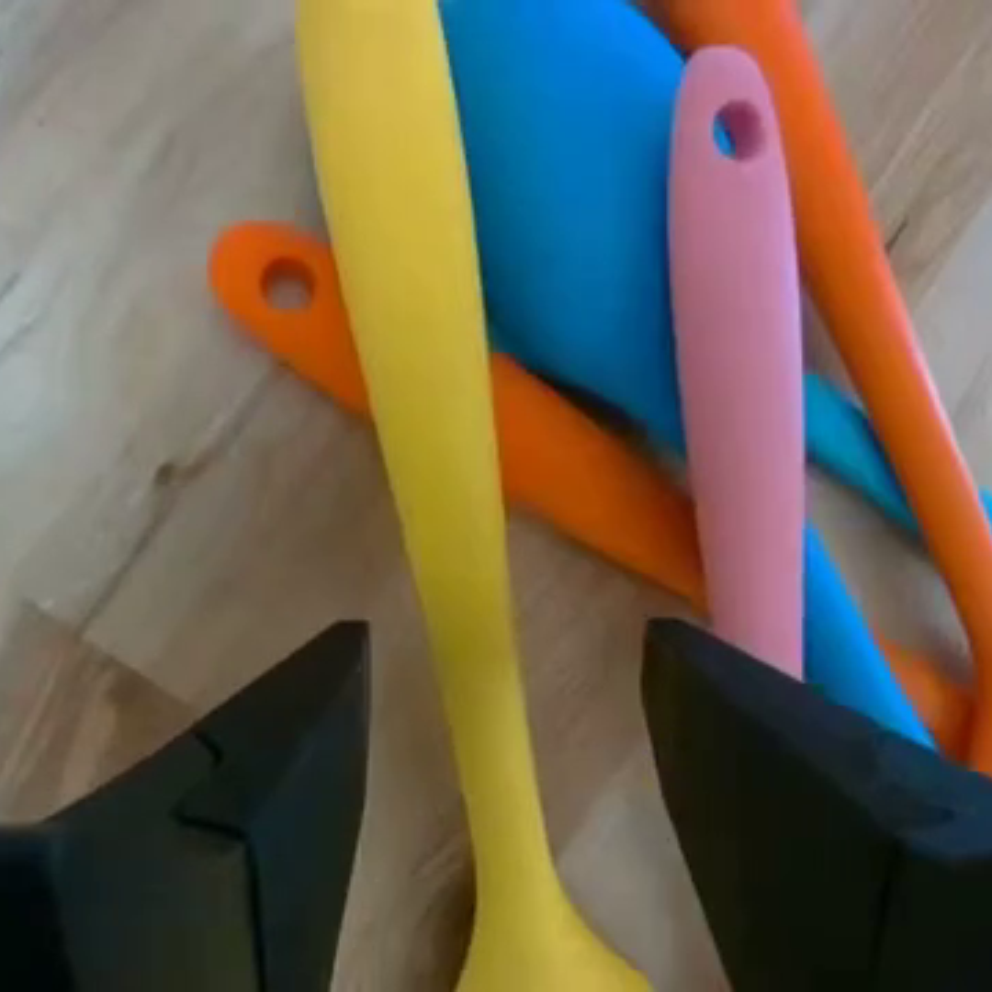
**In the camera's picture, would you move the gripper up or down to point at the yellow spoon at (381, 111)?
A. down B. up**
B

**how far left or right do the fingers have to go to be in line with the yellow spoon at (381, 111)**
16 mm left.

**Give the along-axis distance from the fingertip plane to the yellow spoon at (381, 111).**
13 mm.

